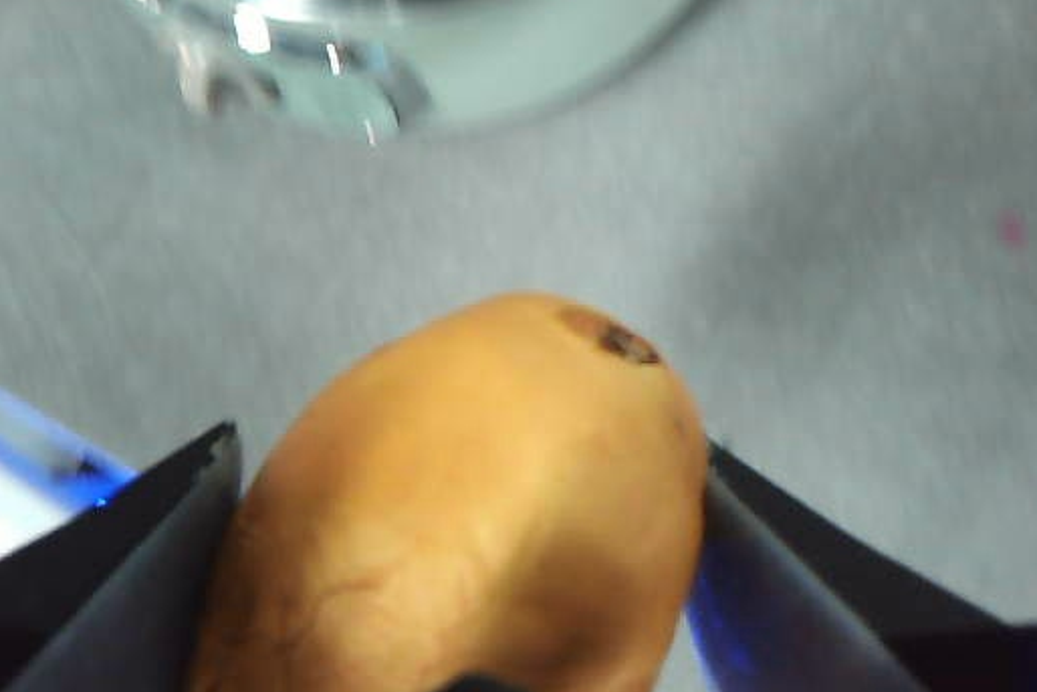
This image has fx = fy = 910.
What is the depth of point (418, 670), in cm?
8.6
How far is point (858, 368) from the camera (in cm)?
35.0
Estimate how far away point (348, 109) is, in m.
0.296
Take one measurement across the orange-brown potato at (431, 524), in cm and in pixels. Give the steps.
Physical span ≈ 5.6 cm
Edges: (233, 524), (703, 524)
Apparent span = 703 - 233 = 470 px
